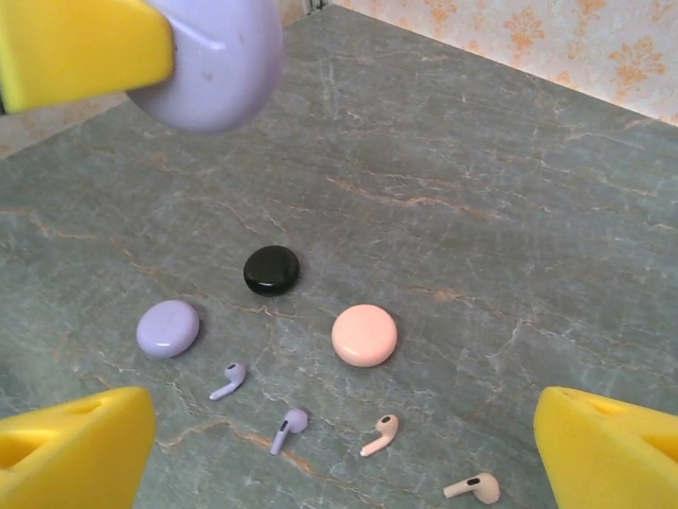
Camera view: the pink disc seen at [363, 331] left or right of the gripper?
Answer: The pink disc seen at [363, 331]? right.
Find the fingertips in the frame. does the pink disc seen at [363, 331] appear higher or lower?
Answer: The pink disc seen at [363, 331] is higher in the frame.
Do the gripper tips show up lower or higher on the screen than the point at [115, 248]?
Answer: The gripper tips are lower in the 2D image.
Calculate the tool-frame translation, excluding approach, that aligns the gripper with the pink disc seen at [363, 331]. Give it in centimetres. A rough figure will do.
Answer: It's 1 cm right and 12 cm down.
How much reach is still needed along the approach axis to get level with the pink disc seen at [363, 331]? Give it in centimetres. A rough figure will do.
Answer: Roughly 18 cm ahead of the tips.
